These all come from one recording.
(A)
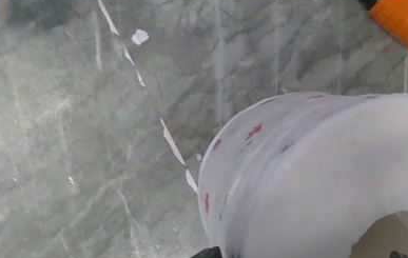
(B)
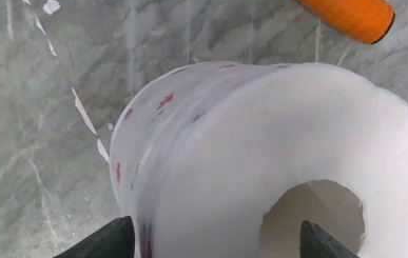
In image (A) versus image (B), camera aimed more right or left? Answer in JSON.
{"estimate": "left"}

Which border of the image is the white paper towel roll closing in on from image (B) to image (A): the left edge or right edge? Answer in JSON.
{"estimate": "right edge"}

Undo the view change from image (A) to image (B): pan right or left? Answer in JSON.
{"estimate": "left"}

